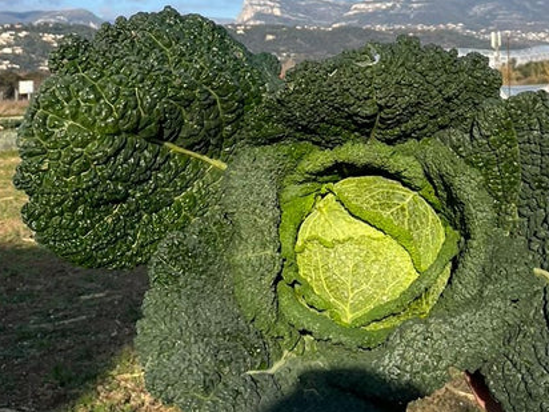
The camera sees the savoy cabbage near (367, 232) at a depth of 103 cm.
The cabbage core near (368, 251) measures 14 cm across.
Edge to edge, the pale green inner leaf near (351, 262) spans 10 cm.
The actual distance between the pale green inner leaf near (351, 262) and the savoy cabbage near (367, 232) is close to 3 cm.
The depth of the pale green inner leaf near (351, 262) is 102 cm.
